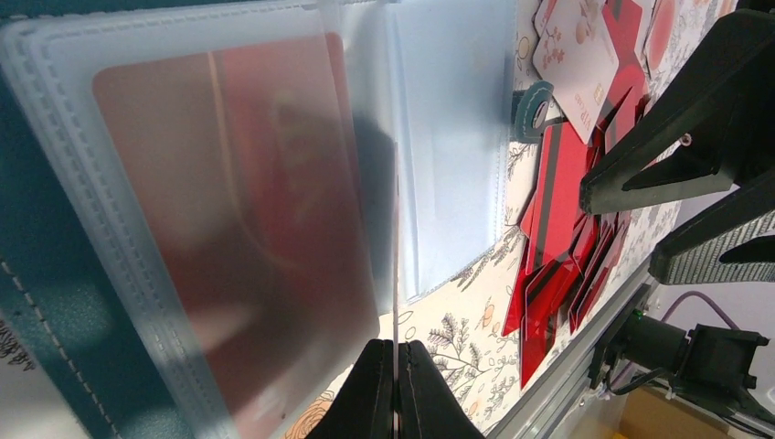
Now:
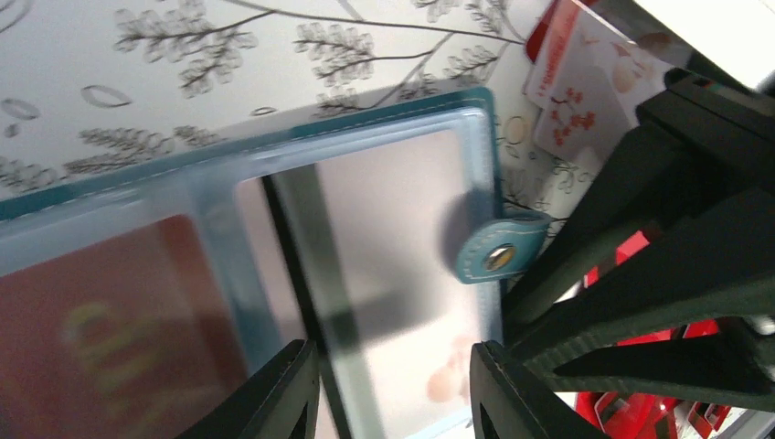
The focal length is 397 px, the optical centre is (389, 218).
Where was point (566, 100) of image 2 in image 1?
[553, 35]
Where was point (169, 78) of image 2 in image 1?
out of view
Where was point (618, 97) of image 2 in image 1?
[576, 46]
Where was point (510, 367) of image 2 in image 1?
on the gripper
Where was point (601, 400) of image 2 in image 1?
[530, 285]
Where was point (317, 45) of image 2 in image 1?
out of view
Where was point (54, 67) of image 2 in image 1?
out of view
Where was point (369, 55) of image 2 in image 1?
out of view
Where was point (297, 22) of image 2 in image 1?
out of view
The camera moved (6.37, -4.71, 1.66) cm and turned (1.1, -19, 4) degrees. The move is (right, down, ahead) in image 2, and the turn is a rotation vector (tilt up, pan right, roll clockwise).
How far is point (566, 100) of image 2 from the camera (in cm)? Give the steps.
Match in image 1: (553, 35)
Lens distortion: small
Corrected for the turn = (553, 35) rotated by (-1.1, 19, -4) degrees = (719, -14)
Disparity in x = 719 - 566 = 153 px
Pixels from centre = 719 - 389 = 330 px
Depth = (focal length * move right - pixels from centre * move ahead) / disparity = (397 * 6.37 - 330 * 1.66) / 153 = (2528.89 - 547.8) / 153 = 1981.09 / 153 = 12.9 cm
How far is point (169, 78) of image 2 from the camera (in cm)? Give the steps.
Match in image 1: out of view, so can't triangulate
Depth: about 7.9 cm
